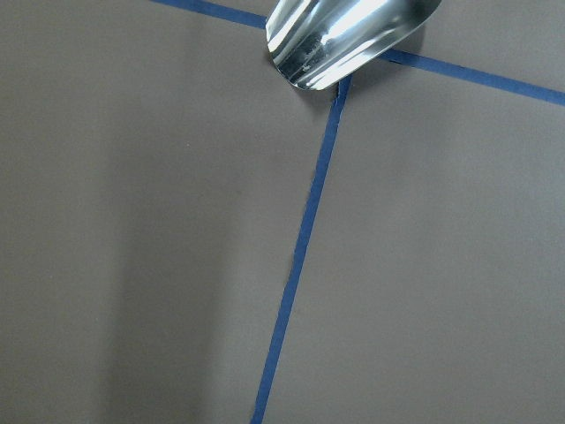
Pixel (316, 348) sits thirty-five centimetres from the camera.
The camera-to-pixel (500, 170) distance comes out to thirty-four centimetres.
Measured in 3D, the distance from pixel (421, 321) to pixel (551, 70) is twenty-three centimetres.
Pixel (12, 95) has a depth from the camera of thirty-four centimetres.
